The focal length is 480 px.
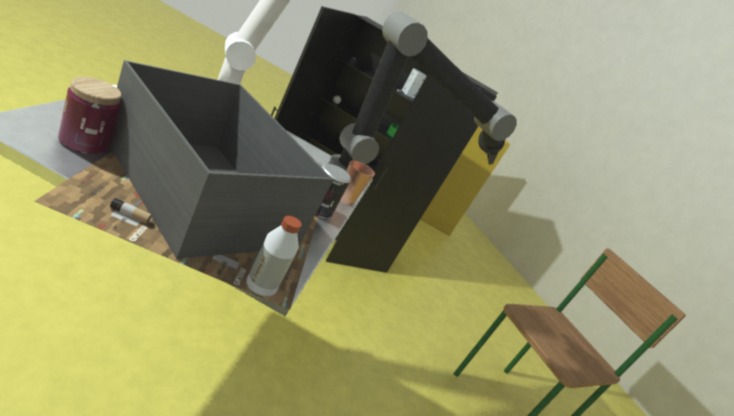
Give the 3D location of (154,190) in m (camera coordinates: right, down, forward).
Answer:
(-0.370, -0.031, 0.840)

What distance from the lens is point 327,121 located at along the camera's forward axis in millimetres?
2864

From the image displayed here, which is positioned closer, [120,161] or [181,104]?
[120,161]

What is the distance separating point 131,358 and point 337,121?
1.707 meters

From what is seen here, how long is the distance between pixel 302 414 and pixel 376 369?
0.468 metres

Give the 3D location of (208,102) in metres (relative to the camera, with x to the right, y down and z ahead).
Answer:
(-0.357, -0.236, 1.085)

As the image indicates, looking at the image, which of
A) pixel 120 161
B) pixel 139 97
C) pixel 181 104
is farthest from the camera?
pixel 181 104

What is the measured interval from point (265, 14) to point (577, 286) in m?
1.860

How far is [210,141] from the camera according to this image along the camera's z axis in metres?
1.156

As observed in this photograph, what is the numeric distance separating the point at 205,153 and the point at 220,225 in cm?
37.5

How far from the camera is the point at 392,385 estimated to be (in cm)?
208.6

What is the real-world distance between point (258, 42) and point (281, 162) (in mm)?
502

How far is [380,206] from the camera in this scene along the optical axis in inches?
99.48

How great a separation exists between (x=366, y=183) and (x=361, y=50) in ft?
5.446

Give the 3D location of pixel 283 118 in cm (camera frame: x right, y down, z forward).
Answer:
(-41.1, -44.1, 237.5)

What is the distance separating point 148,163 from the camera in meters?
0.855

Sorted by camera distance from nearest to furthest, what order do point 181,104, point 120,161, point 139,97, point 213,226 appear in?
point 213,226, point 139,97, point 120,161, point 181,104

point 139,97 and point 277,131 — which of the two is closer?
point 139,97

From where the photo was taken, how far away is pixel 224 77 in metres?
1.362

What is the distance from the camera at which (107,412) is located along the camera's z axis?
4.705ft

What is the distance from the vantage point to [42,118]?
94.3cm

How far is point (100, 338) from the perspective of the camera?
1.623m
